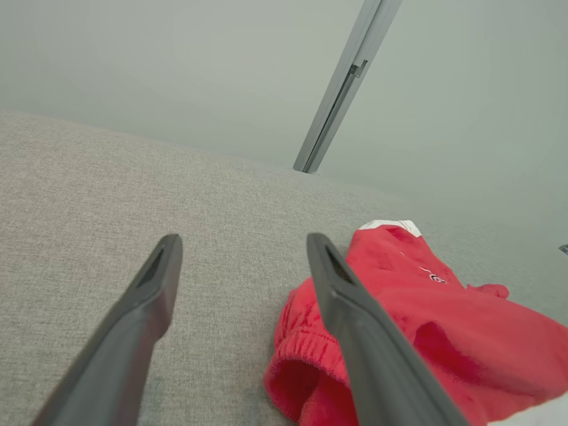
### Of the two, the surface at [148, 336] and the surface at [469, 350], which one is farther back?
surface at [469, 350]

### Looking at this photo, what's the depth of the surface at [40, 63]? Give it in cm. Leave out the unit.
51.3

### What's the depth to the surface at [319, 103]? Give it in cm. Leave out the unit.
67.6

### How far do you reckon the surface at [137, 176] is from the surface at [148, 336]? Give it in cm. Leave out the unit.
23.5

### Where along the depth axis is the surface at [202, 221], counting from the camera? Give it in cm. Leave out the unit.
25.0

